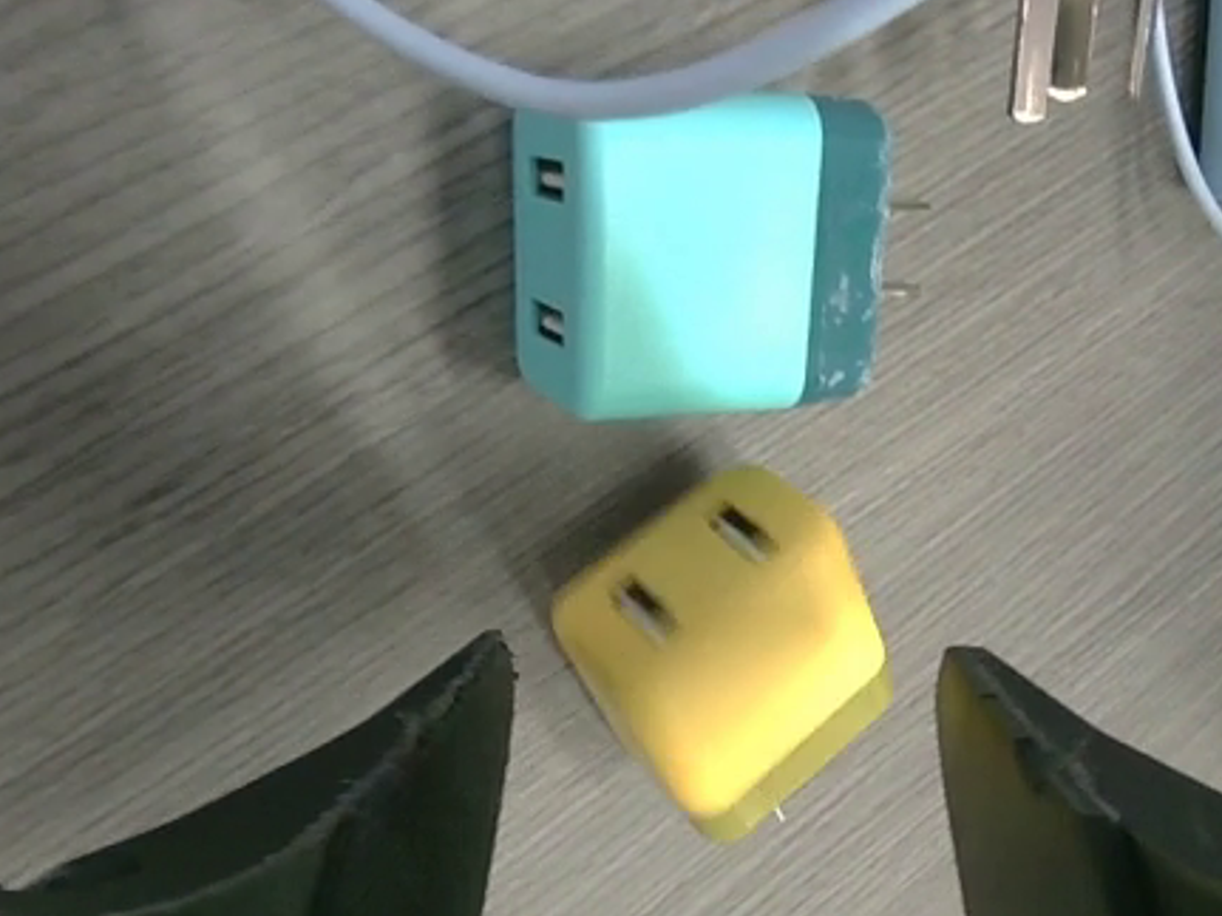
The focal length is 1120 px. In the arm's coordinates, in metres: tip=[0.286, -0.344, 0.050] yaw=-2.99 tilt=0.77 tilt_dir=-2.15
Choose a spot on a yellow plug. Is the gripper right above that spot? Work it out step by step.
Yellow plug: at (721, 642)
Spot straight below the gripper: (709, 641)
Offset right in the image ≈ 0.002 m
Offset up in the image ≈ 0.000 m
Image right, in the arm's axes = (cos(yaw), sin(yaw)) = (cos(-2.99), sin(-2.99)) = (-0.989, -0.151)
Image up, in the arm's axes = (-sin(yaw), cos(yaw)) = (0.151, -0.989)
Move = offset right × image right + offset up × image up = 0.002 × (-0.989, -0.151) + 0.000 × (0.151, -0.989) = (-0.002, 0.000) m
Target = tip + move = (0.286, -0.344) + (-0.002, 0.000) = (0.284, -0.344) m
Length of the move = √((-0.002)² + 0.000²) = 0.002 m
Lined up (within 0.02 m)? 0.002 < 0.02, so yes
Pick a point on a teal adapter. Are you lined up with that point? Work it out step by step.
Teal adapter: at (696, 245)
Spot straight below the gripper: (709, 641)
Offset right in the image ≈ -0.002 m
Offset up in the image ≈ 0.054 m
Image right, in the arm's axes = (cos(yaw), sin(yaw)) = (cos(-2.99), sin(-2.99)) = (-0.989, -0.151)
Image up, in the arm's axes = (-sin(yaw), cos(yaw)) = (0.151, -0.989)
Move = offset right × image right + offset up × image up = -0.002 × (-0.989, -0.151) + 0.054 × (0.151, -0.989) = (0.010, -0.053) m
Target = tip + move = (0.286, -0.344) + (0.010, -0.053) = (0.296, -0.397) m
Length of the move = √(0.010² + (-0.053)²) = 0.054 m
Lined up (within 0.02 m)? 0.054 ≥ 0.02, so no
